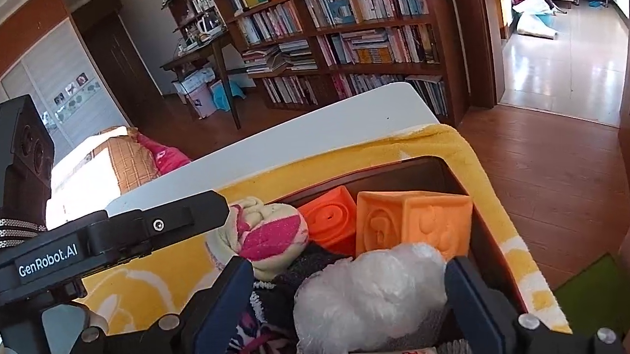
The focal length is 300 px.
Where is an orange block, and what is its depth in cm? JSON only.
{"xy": [391, 220], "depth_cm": 16.6}
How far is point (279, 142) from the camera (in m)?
0.485
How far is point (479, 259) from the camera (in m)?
0.165
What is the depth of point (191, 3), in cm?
209.3
